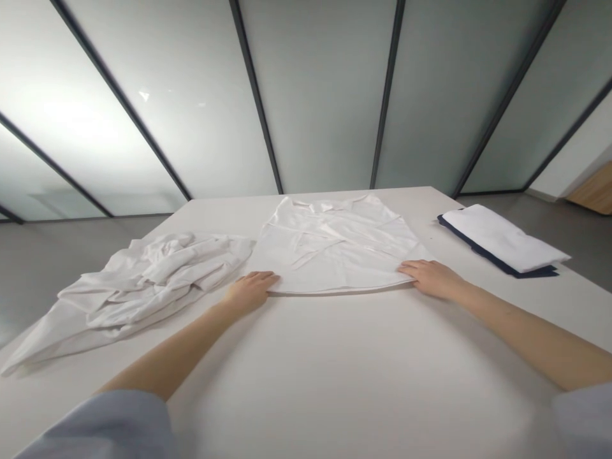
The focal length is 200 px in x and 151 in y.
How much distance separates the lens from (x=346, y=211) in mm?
772

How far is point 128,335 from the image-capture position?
0.402m

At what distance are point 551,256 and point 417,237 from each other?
0.287m

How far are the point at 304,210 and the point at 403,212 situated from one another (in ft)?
1.277

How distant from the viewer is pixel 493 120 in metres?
1.577

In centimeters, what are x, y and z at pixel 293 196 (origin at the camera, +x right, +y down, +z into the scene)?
(-5.6, -20.2, 92.6)

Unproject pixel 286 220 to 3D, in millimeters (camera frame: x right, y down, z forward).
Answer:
(-71, -47, 755)

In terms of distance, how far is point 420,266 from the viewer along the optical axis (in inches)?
16.74

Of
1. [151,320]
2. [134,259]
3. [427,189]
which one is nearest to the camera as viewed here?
[151,320]

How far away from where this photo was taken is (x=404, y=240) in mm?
583

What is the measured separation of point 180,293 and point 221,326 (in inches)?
6.69

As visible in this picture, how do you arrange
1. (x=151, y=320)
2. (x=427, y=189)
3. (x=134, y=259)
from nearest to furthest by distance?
(x=151, y=320)
(x=134, y=259)
(x=427, y=189)

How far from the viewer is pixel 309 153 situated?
1.895 meters

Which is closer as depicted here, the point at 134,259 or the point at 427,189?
the point at 134,259

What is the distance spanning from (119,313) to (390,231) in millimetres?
709

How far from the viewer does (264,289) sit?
0.433m

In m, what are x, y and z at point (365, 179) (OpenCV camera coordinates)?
(0.647, -0.713, 2.086)

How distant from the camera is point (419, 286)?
402 mm

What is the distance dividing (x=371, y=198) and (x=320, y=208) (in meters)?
0.235

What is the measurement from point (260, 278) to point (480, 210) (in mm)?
687

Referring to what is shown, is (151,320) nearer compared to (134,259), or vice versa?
(151,320)

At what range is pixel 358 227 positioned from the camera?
668 millimetres
